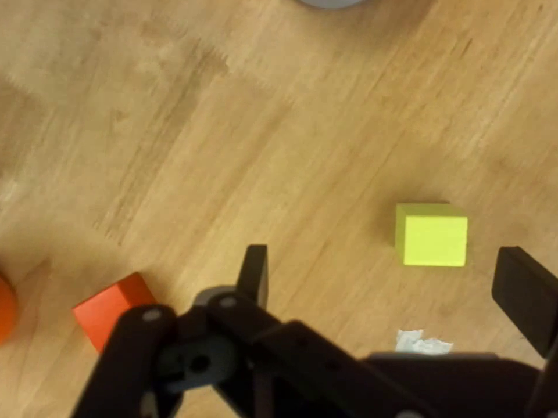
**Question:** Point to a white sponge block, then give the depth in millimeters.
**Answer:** I don't see the white sponge block anywhere in the frame.

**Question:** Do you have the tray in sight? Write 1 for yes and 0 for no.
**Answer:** 0

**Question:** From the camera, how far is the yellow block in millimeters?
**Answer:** Around 230 mm.

